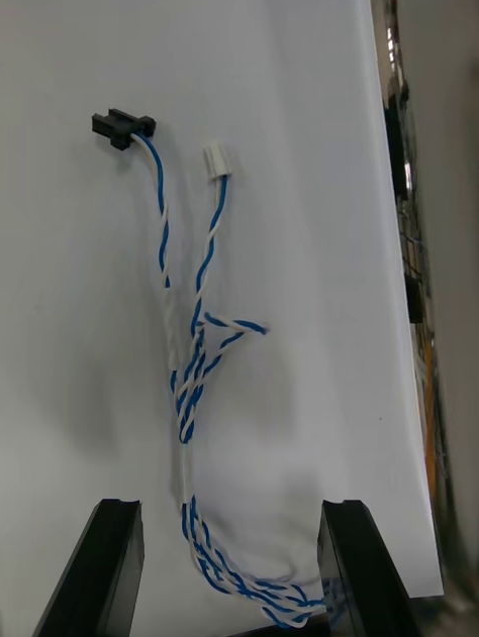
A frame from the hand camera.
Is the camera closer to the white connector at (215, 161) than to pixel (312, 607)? yes
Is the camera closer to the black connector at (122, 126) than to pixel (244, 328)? yes
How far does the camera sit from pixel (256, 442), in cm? 12.4 centimeters
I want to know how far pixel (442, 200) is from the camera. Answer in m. 0.109 meters
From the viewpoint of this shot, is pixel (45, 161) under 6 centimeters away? no
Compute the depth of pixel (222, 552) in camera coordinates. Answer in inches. 5.3 inches
